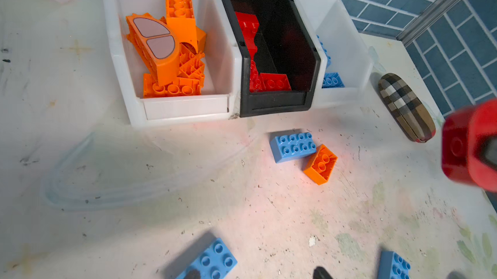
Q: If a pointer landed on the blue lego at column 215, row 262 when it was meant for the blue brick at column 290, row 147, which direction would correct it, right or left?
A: right
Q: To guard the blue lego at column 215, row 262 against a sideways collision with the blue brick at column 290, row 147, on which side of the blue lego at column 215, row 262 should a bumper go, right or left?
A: right
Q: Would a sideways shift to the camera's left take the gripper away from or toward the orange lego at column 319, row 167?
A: away from
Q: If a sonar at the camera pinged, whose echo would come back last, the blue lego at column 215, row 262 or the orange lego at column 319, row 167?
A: the orange lego
